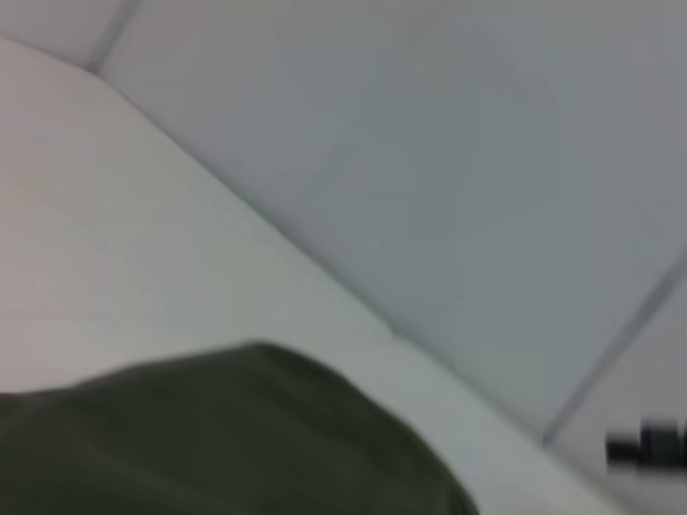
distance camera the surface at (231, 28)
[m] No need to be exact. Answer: around 1.07 meters
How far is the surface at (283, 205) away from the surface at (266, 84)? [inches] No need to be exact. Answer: around 6 inches
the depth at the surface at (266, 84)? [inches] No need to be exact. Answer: around 41 inches
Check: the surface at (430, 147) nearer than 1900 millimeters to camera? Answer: yes
